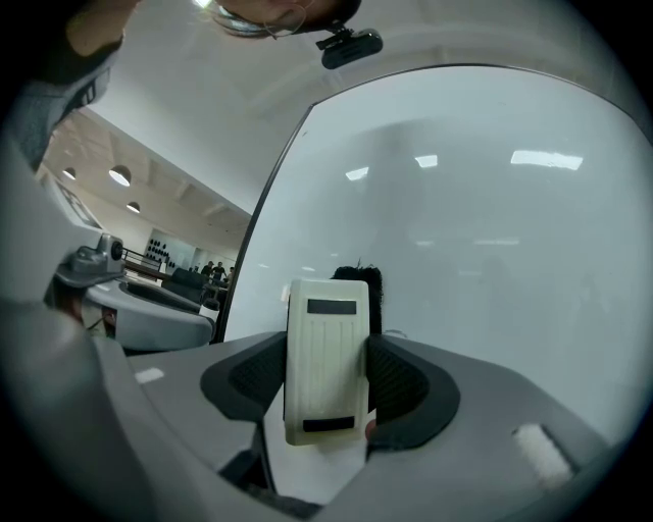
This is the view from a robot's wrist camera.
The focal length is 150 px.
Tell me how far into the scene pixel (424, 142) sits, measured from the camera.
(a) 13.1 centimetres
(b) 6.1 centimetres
a

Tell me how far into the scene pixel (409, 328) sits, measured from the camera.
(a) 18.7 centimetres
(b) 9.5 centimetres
b

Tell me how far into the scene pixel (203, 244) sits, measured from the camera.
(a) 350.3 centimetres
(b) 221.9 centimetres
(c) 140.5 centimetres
a

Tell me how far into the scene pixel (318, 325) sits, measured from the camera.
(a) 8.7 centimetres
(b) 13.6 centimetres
a

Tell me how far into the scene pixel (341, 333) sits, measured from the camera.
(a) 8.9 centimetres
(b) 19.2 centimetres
a

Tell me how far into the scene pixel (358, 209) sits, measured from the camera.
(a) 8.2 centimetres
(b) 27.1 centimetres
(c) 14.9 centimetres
c

